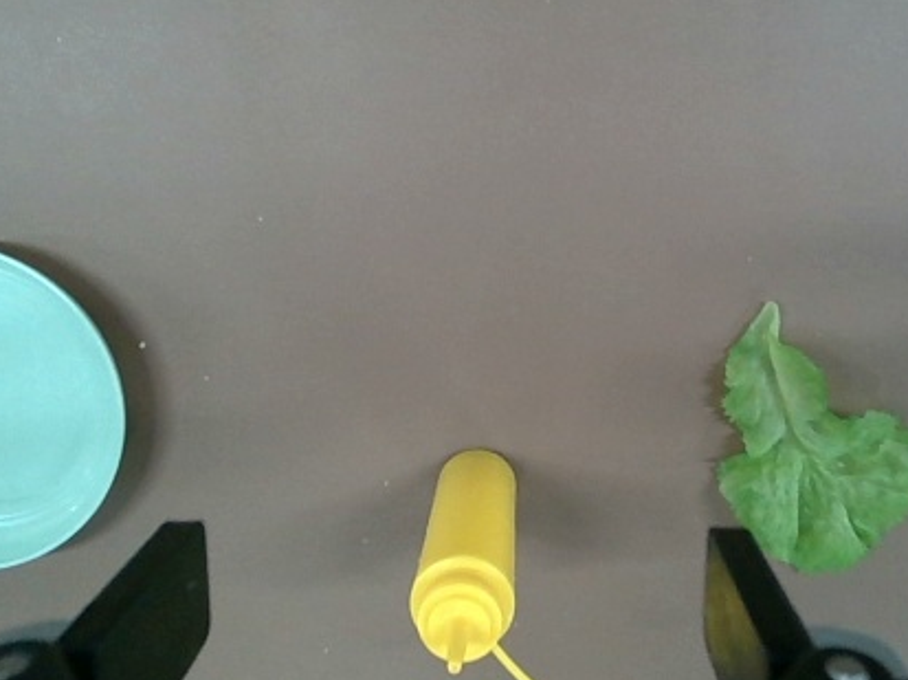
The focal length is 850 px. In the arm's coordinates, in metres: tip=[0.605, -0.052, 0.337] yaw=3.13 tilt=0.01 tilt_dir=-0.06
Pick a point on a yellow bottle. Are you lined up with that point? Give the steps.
Yellow bottle: at (462, 590)
Spot straight below the gripper: (499, 272)
Gap right in the image ≈ -0.016 m
Gap up in the image ≈ -0.117 m
Image right, in the arm's axes = (cos(yaw), sin(yaw)) = (cos(3.13), sin(3.13)) = (-1.000, 0.012)
Image up, in the arm's axes = (-sin(yaw), cos(yaw)) = (-0.012, -1.000)
Move = gap right × image right + gap up × image up = -0.016 × (-1.000, 0.012) + (-0.117) × (-0.012, -1.000) = (0.017, 0.117) m
Target = tip + move = (0.605, -0.052) + (0.017, 0.117) = (0.622, 0.065) m
Length of the move = √(0.017² + 0.117²) = 0.118 m
Lined up (within 0.02 m)? 0.118 ≥ 0.02, so no
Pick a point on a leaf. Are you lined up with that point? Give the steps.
Leaf: at (825, 480)
Spot straight below the gripper: (499, 272)
Gap right in the image ≈ 0.194 m
Gap up in the image ≈ -0.129 m
Image right, in the arm's axes = (cos(yaw), sin(yaw)) = (cos(3.13), sin(3.13)) = (-1.000, 0.012)
Image up, in the arm's axes = (-sin(yaw), cos(yaw)) = (-0.012, -1.000)
Move = gap right × image right + gap up × image up = 0.194 × (-1.000, 0.012) + (-0.129) × (-0.012, -1.000) = (-0.192, 0.131) m
Target = tip + move = (0.605, -0.052) + (-0.192, 0.131) = (0.413, 0.079) m
Length of the move = √((-0.192)² + 0.131²) = 0.232 m
Lined up (within 0.02 m)? 0.232 ≥ 0.02, so no
